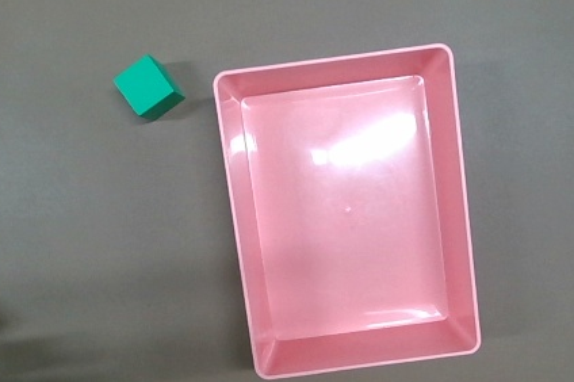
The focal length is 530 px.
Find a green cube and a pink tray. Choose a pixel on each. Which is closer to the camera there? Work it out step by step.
Green cube: pixel (144, 84), depth ≈ 56.6 cm
Pink tray: pixel (343, 148), depth ≈ 62.3 cm
Comparison: 56.6 < 62.3
Answer: green cube
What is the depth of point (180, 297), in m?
0.643
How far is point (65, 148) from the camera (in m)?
0.622
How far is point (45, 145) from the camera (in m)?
0.622
